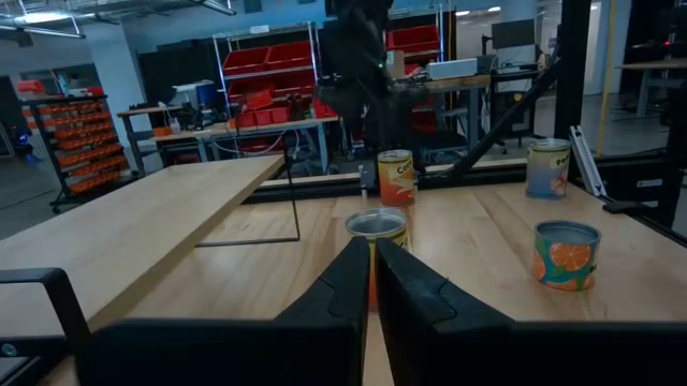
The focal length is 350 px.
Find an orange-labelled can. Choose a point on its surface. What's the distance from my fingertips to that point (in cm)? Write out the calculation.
Where the fingertips would meet: at (378, 257), depth ≈ 11.0 cm
Orange-labelled can: at (394, 160), depth ≈ 64.7 cm
Forward = object depth − fingertip depth = 64.7 − 11.0 = 53.7 cm
Right of the fingertips ≈ 8.0 cm
Down from the fingertips ≈ -8.7 cm
Total distance = √(forward² + right² + down²) = √(53.7² + 8.0² + (-8.7)²) = 55.0 cm
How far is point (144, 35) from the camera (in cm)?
459.6
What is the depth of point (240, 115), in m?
3.099
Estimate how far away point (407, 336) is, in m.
0.074
